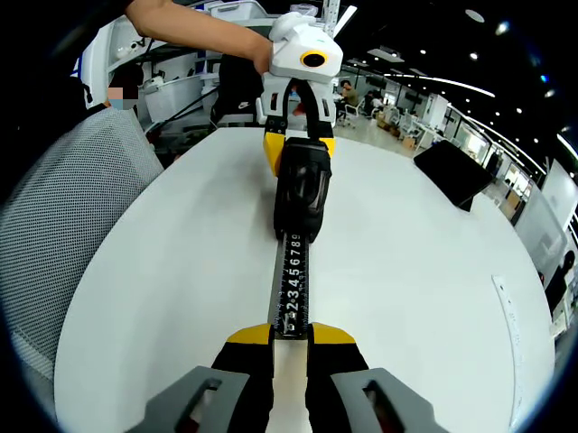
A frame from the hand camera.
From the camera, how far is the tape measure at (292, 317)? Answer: It's about 11.9cm away.
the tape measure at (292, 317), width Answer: It's about 2.1cm across.
